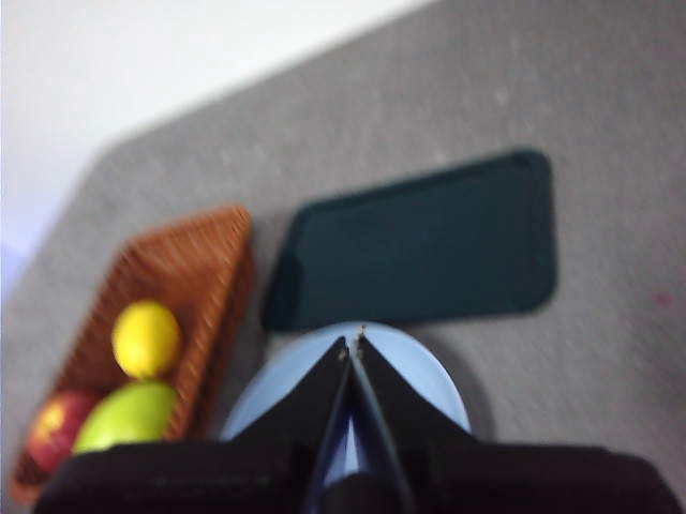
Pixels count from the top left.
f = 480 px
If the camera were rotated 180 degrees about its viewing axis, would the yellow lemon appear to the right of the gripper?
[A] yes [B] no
[A] yes
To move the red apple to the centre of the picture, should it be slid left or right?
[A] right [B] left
[A] right
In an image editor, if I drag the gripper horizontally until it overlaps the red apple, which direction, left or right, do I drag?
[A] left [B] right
[A] left
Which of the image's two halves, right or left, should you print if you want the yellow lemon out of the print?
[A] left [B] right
[B] right
